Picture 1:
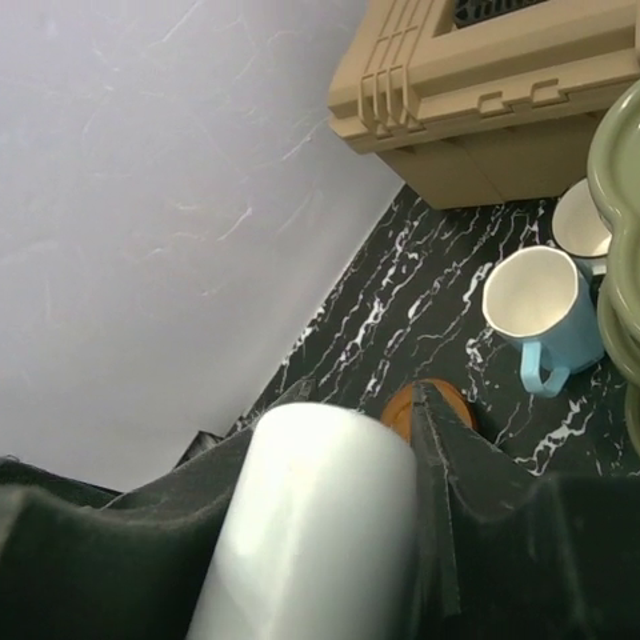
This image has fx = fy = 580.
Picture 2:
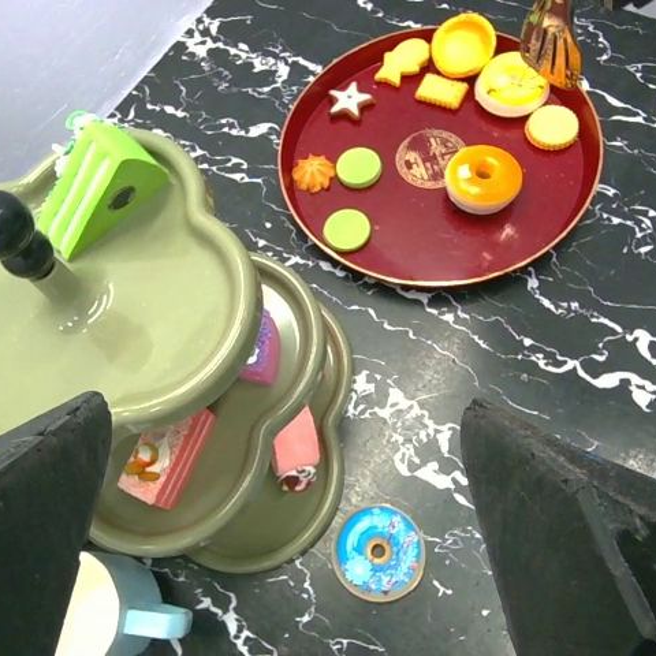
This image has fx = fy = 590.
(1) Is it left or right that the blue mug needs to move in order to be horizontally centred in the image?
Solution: Right
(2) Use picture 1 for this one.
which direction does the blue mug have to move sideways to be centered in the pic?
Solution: Left
